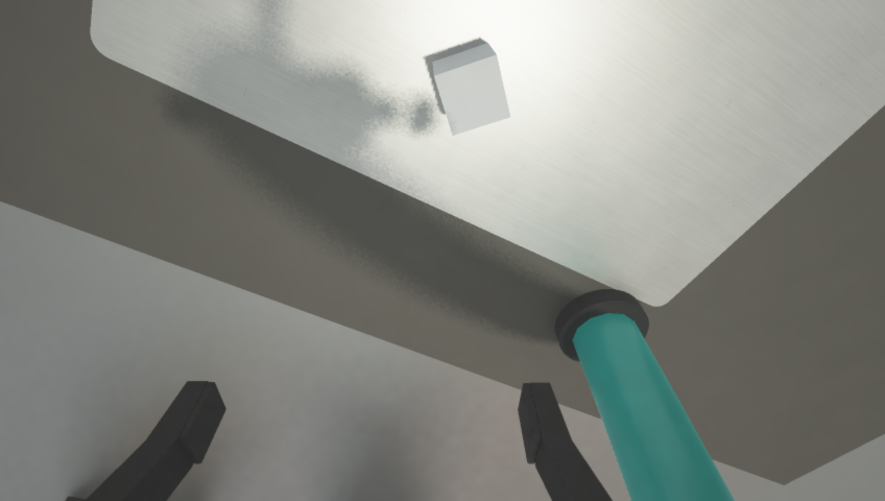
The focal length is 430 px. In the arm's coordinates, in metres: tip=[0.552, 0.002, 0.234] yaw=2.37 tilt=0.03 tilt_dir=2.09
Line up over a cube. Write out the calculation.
Cube: pixel (471, 89)
Spot straight below the gripper: (399, 143)
Gap right in the picture ≈ 0.048 m
Gap up in the picture ≈ 0.051 m
Picture right, in the arm's axes = (cos(yaw), sin(yaw)) = (cos(2.37), sin(2.37)) = (-0.717, 0.697)
Picture up, in the arm's axes = (-sin(yaw), cos(yaw)) = (-0.697, -0.717)
Move = gap right × picture right + gap up × picture up = 0.048 × (-0.717, 0.697) + 0.051 × (-0.697, -0.717) = (-0.070, -0.003) m
New position = tip + move = (0.552, 0.002) + (-0.070, -0.003) = (0.482, -0.001) m
Length of the move = √((-0.070)² + (-0.003)²) = 0.070 m
Lined up already (within 0.02 m)? 0.070 ≥ 0.02, so no
